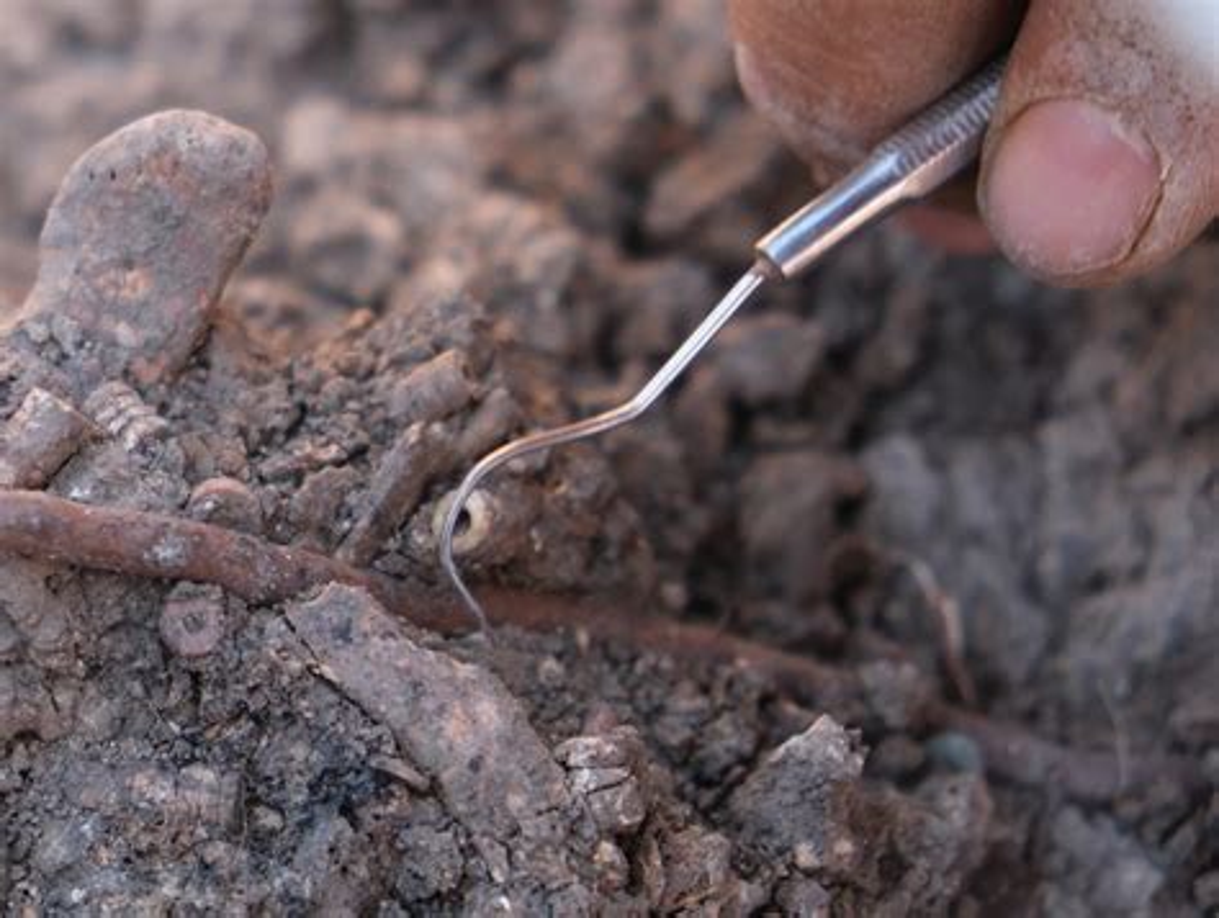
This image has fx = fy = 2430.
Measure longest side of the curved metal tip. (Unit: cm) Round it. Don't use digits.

three centimetres

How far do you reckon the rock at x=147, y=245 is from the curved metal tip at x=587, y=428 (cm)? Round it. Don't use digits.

four centimetres

